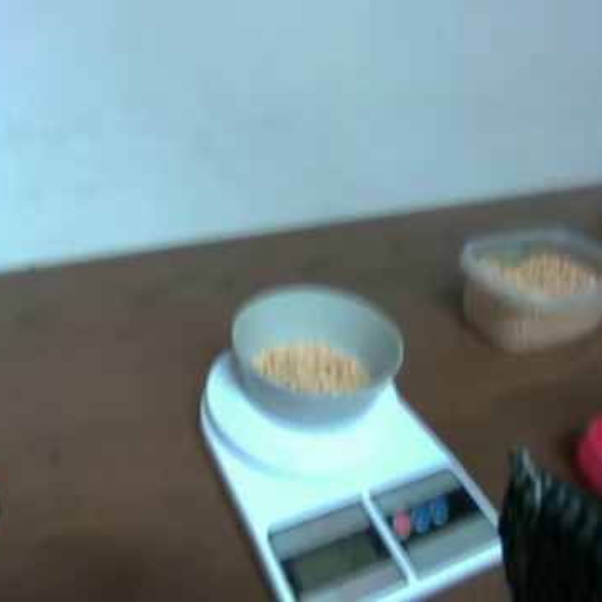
### I'm teleoperating. How do I nudge the gripper in its own frame to get to the scale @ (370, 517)?
right by 7 centimeters, down by 19 centimeters and forward by 17 centimeters

### Please estimate the fingertips' distance from the bowl @ (303, 311).
about 34 centimeters

